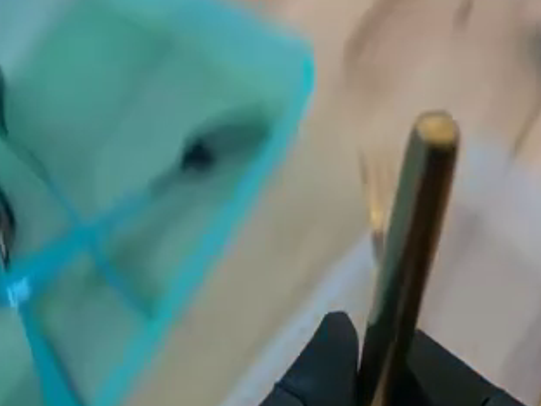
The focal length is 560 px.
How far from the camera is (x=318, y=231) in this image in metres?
0.32

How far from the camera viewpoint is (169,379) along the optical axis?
0.31 meters

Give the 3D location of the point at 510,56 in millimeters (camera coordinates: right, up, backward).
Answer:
(146, 89, -335)

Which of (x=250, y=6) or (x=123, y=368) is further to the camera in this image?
(x=250, y=6)

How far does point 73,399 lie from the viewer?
30.6cm

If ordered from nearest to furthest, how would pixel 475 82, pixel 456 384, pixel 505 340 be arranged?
1. pixel 456 384
2. pixel 505 340
3. pixel 475 82

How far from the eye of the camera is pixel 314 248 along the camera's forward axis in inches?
12.56

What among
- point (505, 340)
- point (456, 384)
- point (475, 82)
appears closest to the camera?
point (456, 384)

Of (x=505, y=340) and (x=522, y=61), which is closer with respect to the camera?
(x=505, y=340)

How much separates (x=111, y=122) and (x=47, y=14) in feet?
0.26

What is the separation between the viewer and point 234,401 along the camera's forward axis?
11.96 inches

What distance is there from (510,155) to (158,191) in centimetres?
20.6

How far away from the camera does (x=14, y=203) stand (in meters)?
0.33

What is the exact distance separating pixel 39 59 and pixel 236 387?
226 millimetres

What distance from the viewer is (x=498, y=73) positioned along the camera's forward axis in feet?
1.09

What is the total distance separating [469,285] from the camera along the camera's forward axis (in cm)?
30.7

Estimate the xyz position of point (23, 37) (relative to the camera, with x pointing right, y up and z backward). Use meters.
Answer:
(-0.146, 0.098, -0.355)

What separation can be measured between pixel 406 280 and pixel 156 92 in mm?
296

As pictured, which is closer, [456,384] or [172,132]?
[456,384]

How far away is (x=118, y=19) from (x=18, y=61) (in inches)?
2.53

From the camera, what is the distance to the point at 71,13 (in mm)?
358

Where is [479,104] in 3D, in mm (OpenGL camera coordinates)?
(125, 58, -330)

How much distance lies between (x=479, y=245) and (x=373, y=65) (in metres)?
0.12
